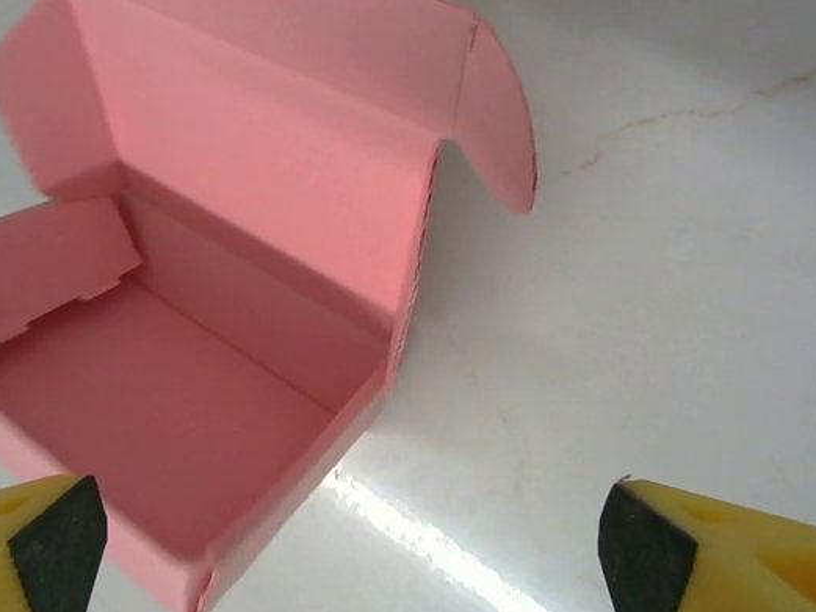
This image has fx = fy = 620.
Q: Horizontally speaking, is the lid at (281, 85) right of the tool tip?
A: No.
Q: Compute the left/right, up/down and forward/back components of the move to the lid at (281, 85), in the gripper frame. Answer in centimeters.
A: 2 centimeters to the left, 4 centimeters up, 12 centimeters forward.
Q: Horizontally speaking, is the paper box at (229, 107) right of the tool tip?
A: No.
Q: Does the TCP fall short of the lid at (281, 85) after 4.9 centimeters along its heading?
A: Yes.
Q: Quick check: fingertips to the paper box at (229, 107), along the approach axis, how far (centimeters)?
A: 14 centimeters.
